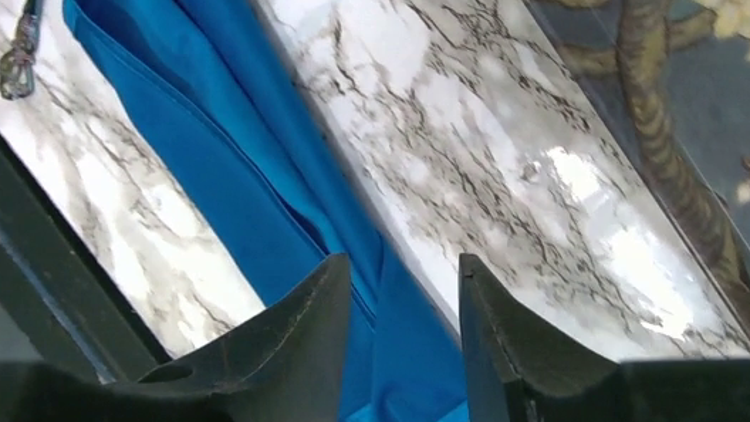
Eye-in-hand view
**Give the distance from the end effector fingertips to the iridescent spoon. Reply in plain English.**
I'd put it at 29.0 centimeters.

